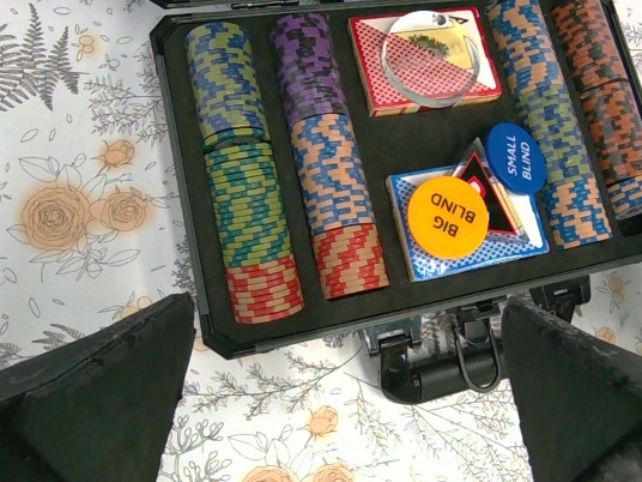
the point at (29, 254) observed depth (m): 0.327
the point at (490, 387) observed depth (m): 0.328
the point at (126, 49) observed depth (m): 0.362
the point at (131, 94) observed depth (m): 0.357
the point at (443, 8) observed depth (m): 0.338
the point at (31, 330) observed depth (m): 0.318
